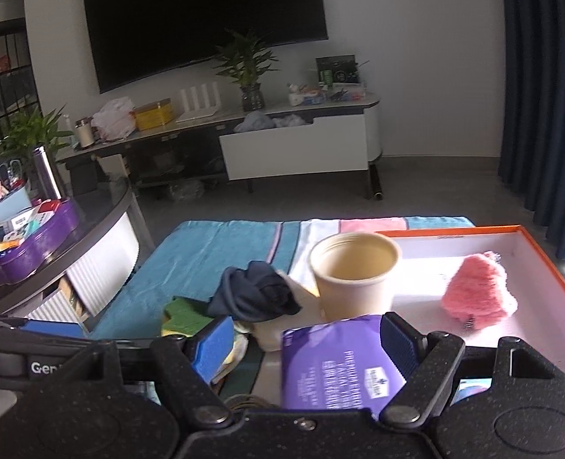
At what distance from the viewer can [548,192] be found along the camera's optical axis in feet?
2.988

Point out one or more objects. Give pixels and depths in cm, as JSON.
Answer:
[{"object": "TV cabinet", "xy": [296, 144], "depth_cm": 125.4}, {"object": "purple tin", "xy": [27, 250], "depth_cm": 47.6}, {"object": "purple packet", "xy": [335, 368], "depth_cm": 23.2}, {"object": "beige cup", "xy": [353, 272], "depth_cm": 33.7}]

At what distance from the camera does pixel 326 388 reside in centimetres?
21.8

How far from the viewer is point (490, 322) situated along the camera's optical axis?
0.283 metres

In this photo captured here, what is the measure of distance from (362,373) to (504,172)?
1544 millimetres

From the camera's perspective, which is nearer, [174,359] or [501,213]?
[174,359]

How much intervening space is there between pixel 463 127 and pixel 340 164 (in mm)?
779

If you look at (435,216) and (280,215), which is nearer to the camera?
(435,216)

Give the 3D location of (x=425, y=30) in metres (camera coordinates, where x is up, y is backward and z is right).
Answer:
(0.963, -1.244, 0.660)

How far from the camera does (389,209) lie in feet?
4.339

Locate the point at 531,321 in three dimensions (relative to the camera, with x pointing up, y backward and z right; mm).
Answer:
(-107, -292, 290)

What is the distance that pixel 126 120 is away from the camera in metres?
1.520

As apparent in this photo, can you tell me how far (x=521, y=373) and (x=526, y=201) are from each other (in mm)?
1411

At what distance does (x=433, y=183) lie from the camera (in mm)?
1449

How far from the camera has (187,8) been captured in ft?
4.371

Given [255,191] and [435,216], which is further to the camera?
[255,191]

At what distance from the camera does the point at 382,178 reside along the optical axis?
5.160 ft

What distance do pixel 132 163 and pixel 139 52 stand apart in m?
0.628
